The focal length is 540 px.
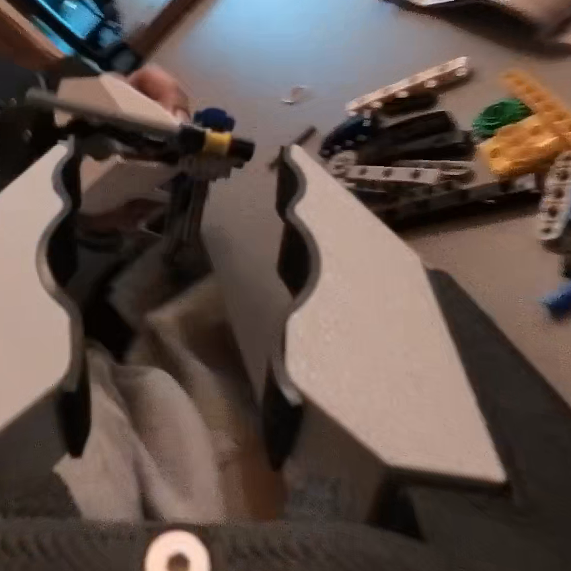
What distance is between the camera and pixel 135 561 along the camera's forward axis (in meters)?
0.054

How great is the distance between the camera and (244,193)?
0.357 metres

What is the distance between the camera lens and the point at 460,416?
7.7 centimetres

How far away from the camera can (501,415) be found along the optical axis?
78 millimetres

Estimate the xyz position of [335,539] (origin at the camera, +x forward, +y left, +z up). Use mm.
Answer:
(59, -3, -23)

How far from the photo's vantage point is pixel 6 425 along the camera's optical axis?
6.4 centimetres

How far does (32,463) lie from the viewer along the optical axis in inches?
2.71

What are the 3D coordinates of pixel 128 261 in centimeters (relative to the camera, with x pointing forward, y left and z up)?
(46.7, 14.4, 2.3)

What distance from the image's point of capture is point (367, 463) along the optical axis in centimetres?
7.2

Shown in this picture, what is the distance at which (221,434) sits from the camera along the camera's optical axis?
284mm

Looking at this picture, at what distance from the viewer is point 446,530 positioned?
6.6 centimetres
